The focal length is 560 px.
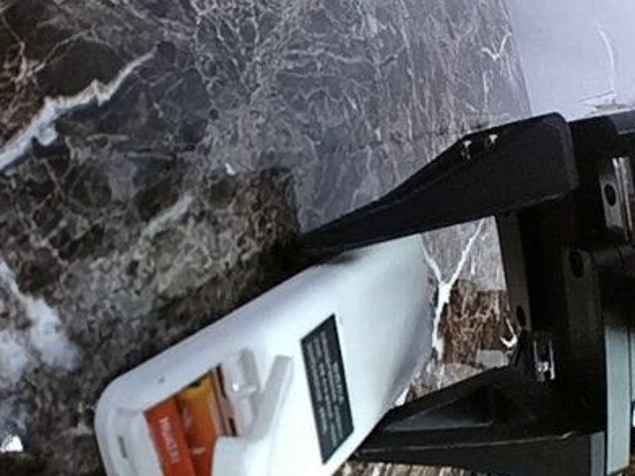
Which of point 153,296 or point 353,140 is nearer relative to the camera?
point 153,296

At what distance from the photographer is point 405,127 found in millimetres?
251

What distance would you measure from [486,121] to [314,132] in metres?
0.252

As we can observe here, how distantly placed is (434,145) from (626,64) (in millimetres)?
468

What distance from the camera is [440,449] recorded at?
15.2cm

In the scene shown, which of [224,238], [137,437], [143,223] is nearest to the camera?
[137,437]

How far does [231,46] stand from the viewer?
0.148 meters

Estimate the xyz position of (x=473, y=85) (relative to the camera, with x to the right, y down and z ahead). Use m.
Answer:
(0.112, -0.106, 0.375)

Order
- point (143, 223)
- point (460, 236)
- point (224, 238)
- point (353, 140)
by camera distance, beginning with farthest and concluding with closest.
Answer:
point (460, 236), point (353, 140), point (224, 238), point (143, 223)

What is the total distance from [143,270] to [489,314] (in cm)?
28.5

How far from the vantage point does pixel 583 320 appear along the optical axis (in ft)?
0.481

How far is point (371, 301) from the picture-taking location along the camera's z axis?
163 mm

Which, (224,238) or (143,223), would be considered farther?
(224,238)

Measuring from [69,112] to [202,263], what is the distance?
48 mm

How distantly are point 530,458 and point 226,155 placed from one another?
12.0 centimetres

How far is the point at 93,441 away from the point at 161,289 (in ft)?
0.120

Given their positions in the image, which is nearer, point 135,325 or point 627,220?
point 135,325

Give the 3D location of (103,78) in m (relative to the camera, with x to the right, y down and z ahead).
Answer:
(-0.045, -0.035, 0.109)

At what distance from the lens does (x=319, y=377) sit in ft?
0.450

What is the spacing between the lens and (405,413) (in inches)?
6.90

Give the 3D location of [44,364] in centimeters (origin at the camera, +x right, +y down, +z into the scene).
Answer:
(-5.0, 2.3, 9.2)

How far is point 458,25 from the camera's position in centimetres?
36.4

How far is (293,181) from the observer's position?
168 mm
